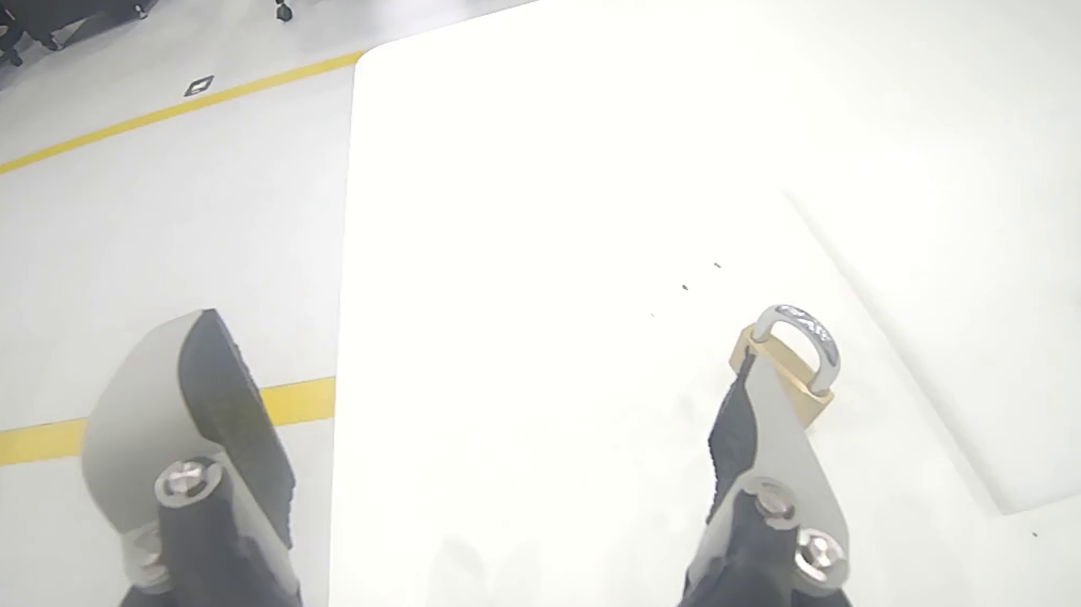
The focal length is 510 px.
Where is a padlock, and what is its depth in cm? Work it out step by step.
Pixel: (809, 392)
Edge pixels: (751, 325), (832, 391)
Apparent size = sqrt((832 - 751)^2 + (391 - 325)^2) = 104 px
Real size ≈ 4.0 cm
Depth = focal length * real size / apparent size = 510 * 4.0 / 104 = 19.6 cm
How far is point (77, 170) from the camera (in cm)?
206.8
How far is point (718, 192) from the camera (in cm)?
30.6
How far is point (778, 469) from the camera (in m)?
0.092
